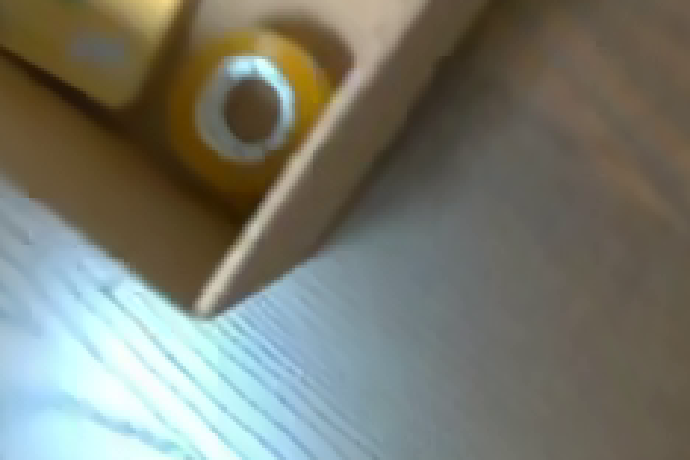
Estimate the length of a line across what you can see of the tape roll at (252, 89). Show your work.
Physical size ≈ 5.8 cm
Opposite edges: (195, 171), (289, 39)
Size in pixels = √((289 − 195)² + (171 − 39)²) = 162 px
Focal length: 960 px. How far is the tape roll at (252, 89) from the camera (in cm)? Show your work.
Depth = focal length × physical size / size in pixels = 960 × 5.8 / 162 = 34.4 cm
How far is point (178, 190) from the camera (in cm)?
34.2
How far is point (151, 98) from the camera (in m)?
0.353
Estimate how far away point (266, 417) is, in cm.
36.3
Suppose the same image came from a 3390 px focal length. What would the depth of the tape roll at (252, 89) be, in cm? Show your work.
Depth = focal length × physical size / size in pixels = 3390 × 5.8 / 162 = 121.4 cm
